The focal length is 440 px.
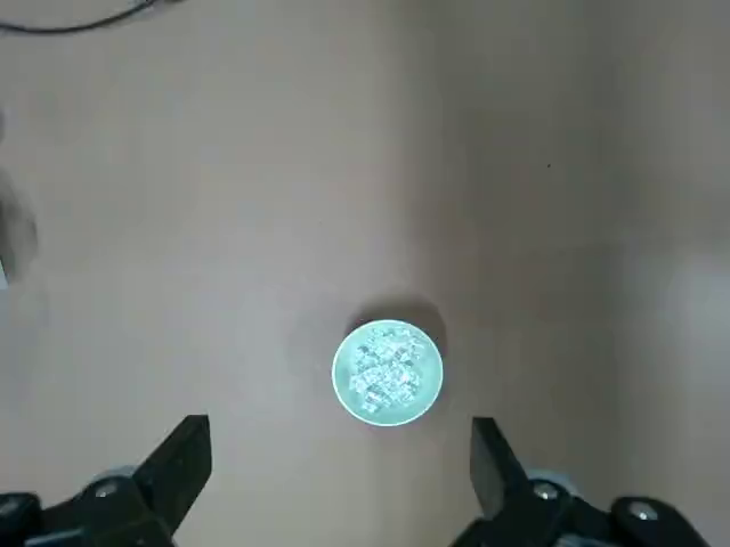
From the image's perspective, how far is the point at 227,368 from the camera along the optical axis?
59.0cm

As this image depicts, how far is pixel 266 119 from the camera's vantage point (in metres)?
0.554

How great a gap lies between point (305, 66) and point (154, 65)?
188 millimetres

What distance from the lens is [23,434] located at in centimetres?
59.9

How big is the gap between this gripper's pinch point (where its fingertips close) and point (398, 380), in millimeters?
426

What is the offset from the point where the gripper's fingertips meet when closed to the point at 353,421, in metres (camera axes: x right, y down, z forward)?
(-0.011, 0.141, 0.442)

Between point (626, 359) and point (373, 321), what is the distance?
1.128ft

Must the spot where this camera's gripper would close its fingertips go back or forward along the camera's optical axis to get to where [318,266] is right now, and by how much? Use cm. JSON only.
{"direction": "forward", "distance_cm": 41.9}

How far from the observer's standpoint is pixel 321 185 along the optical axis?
0.564m

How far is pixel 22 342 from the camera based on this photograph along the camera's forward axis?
23.03 inches

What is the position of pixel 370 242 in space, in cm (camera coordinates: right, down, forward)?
(0.4, -4.9, 57.2)

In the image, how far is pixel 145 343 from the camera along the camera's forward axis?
23.08 inches

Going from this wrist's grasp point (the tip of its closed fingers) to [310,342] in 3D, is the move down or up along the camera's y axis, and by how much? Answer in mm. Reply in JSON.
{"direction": "down", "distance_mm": 32}

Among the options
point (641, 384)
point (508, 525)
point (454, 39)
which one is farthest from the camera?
point (641, 384)

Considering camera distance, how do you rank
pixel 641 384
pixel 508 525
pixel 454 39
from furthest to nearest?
pixel 641 384, pixel 454 39, pixel 508 525

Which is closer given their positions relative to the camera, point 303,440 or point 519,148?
point 519,148

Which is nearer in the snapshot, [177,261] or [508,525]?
[508,525]

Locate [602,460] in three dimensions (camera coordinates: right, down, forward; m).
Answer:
(0.324, 0.249, 0.603)

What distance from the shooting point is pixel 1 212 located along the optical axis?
565mm

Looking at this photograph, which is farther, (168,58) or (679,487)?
(679,487)

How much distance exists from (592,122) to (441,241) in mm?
241

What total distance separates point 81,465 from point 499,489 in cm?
68.5

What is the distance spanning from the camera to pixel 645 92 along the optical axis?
0.552 meters

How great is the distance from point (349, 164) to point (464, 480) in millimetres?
453

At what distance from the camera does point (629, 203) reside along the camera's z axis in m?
0.567

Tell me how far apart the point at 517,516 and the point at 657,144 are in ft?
2.046

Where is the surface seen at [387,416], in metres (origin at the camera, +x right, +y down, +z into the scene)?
(0.026, 0.176, 0.569)
